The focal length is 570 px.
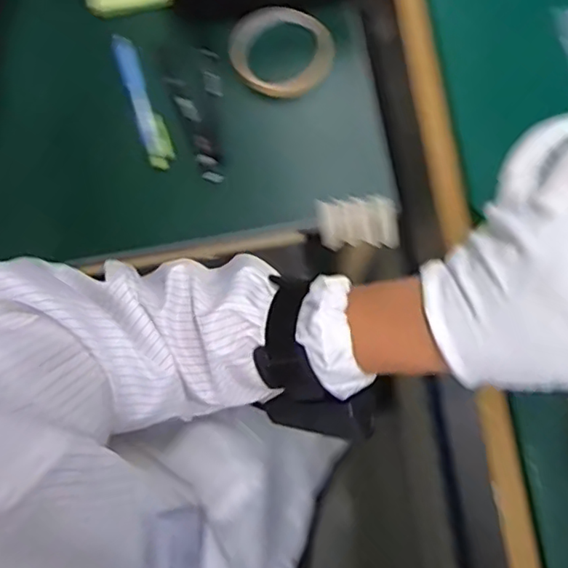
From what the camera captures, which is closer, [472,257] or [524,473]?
[472,257]

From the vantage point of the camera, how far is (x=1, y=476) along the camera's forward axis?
200 mm

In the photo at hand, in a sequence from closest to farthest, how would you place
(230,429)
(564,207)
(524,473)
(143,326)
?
(564,207)
(143,326)
(524,473)
(230,429)

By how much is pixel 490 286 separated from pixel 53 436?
0.21m

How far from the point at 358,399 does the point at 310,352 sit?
0.190ft

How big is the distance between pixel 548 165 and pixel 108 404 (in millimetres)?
265

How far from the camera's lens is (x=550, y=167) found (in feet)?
0.96

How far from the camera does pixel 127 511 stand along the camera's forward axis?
0.27 metres

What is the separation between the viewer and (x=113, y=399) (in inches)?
12.46

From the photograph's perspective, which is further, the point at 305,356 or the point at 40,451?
the point at 305,356

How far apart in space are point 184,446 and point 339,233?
0.21 metres

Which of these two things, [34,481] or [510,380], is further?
[510,380]

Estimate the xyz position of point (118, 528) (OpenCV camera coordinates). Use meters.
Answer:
(-0.075, 0.111, 0.261)

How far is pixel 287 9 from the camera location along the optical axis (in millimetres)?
531

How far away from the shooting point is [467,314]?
0.29 meters

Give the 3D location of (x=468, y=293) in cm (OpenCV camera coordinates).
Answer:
(9.4, 0.5, 29.3)

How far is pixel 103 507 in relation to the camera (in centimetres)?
25.1

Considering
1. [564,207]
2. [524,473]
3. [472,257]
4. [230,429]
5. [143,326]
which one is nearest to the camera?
[564,207]

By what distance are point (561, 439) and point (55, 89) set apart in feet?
1.74

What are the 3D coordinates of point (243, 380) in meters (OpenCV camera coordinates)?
(-0.025, 0.059, 0.349)

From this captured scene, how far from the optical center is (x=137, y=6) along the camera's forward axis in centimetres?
54.9

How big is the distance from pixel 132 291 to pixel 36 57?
12.97 inches

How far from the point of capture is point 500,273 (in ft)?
0.92
